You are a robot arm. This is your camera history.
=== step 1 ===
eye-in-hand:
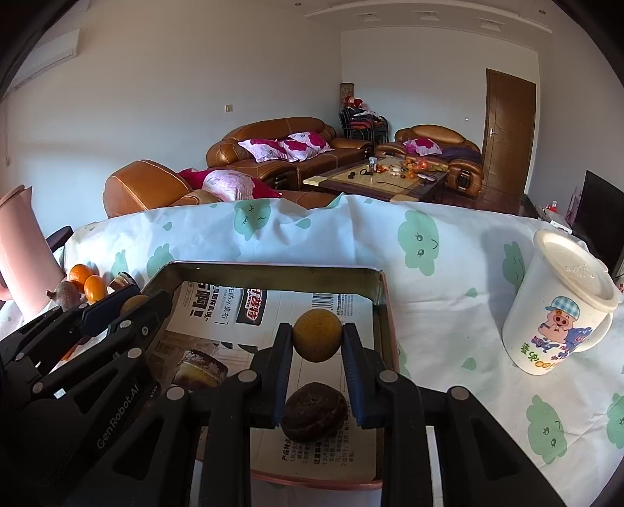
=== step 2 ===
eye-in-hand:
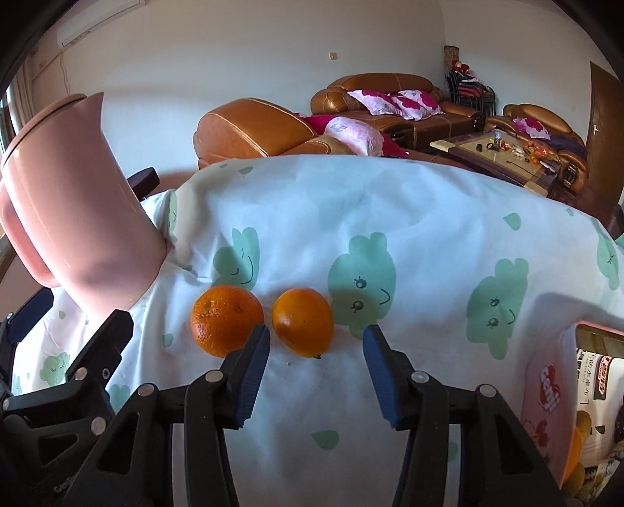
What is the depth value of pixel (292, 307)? 5.0 in
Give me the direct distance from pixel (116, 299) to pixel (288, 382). 7.5 in
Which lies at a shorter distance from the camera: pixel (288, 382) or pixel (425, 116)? pixel (288, 382)
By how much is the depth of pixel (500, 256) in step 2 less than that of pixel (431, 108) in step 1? 112.8 in
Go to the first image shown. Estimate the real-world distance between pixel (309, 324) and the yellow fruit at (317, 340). 0.3 in
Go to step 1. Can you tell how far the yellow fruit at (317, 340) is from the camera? 4.3 in
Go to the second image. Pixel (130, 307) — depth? 7.3 in
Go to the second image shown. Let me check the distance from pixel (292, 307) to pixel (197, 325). 2.3 in
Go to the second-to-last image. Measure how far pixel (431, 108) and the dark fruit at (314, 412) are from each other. 173.7 in
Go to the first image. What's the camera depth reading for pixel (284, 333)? 4.3 in
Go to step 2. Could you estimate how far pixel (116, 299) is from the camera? 6.9 in
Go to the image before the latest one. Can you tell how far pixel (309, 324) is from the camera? 4.4 in
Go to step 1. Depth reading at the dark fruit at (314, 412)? 4.3 in
